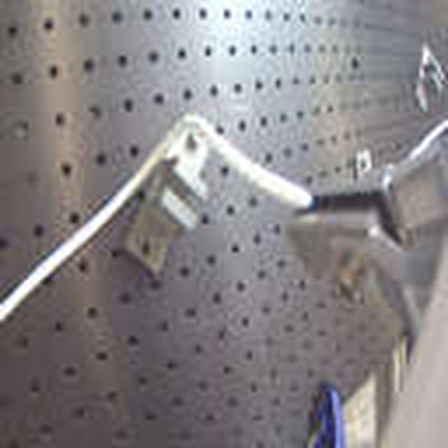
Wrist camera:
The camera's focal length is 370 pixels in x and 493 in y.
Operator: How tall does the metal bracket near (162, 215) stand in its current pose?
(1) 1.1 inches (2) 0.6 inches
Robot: 1
